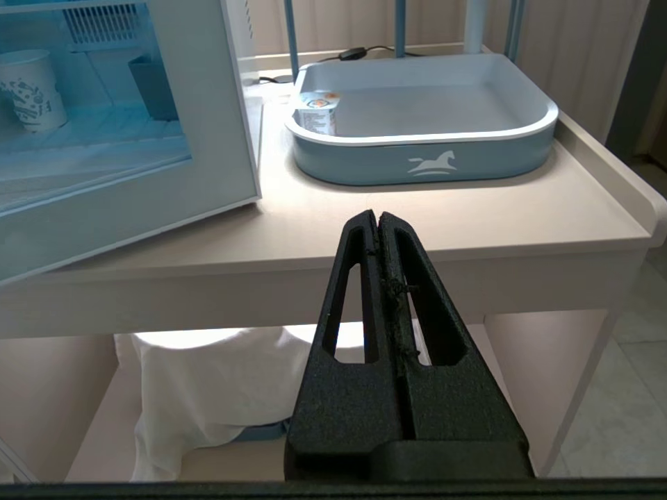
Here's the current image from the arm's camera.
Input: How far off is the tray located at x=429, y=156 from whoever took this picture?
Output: In this image, the depth of the tray located at x=429, y=156 is roughly 51.3 centimetres.
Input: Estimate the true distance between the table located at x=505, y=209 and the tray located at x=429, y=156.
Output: The 3D distance between the table located at x=505, y=209 and the tray located at x=429, y=156 comes to 10.4 centimetres.
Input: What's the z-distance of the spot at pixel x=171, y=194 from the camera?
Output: Seen from the camera, the spot at pixel x=171, y=194 lies at a depth of 46.1 centimetres.
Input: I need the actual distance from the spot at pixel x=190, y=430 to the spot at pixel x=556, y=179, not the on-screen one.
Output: The Euclidean distance from the spot at pixel x=190, y=430 to the spot at pixel x=556, y=179 measures 68.3 centimetres.
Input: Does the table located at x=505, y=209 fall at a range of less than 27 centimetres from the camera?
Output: No.
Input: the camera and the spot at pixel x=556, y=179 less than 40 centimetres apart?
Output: No.
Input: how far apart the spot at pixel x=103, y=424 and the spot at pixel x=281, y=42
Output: From the spot at pixel x=103, y=424 to the spot at pixel x=281, y=42 it is 83.2 centimetres.
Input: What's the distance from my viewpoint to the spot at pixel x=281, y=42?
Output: The spot at pixel x=281, y=42 is at a depth of 92.2 centimetres.
